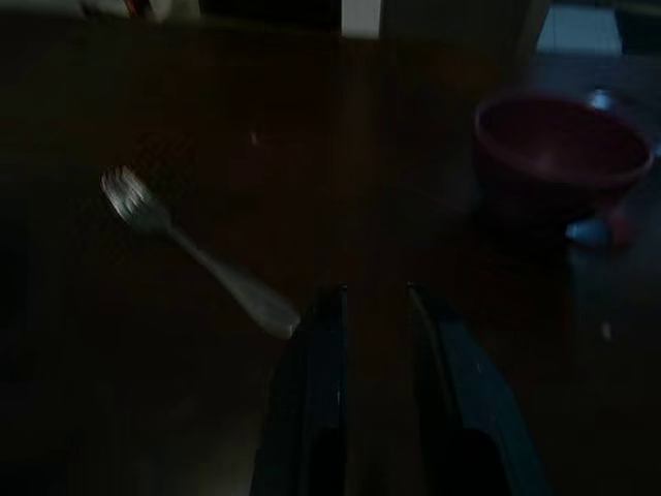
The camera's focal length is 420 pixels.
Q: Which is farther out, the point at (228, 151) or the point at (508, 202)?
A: The point at (228, 151)
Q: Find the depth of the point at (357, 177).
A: 30.3 centimetres
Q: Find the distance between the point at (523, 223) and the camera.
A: 23.9 centimetres
